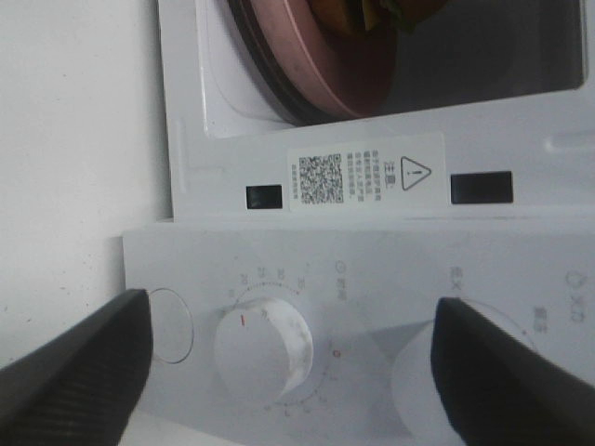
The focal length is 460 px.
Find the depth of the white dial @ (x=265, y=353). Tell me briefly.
The depth is 0.175 metres.
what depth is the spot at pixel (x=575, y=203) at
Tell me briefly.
Estimated at 0.161 metres.
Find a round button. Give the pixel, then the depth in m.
(x=171, y=326), 0.225 metres
